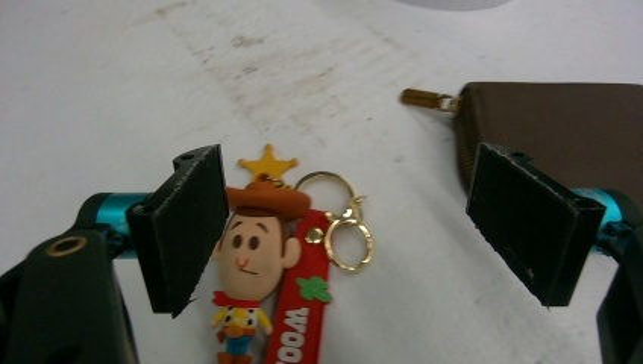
depth of the spot at pixel x=138, y=103 relative to the brown zip pouch at pixel x=552, y=129, how much more
Report lengths in inches. Answer in a sentence.
That's about 1.4 inches.

How much farther than the spot at pixel x=530, y=213 is the keychain at pixel x=261, y=257 from the camera? Report lengths in inches. Tell me briefly.
Something like 1.5 inches.

What is the depth value of the spot at pixel x=122, y=21? Report lengths in inches. Tell me briefly.
About 9.1 inches.

distance camera the spot at pixel x=520, y=246
Report lengths in inches. Answer in a sentence.
The depth is 3.4 inches.

Is the spot at pixel x=61, y=217 less than 4.1 inches from the camera? Return a boolean.
False

What's the range from the camera to the spot at pixel x=310, y=135? Report lengths in inches. Tell me briefly.
7.1 inches or so.

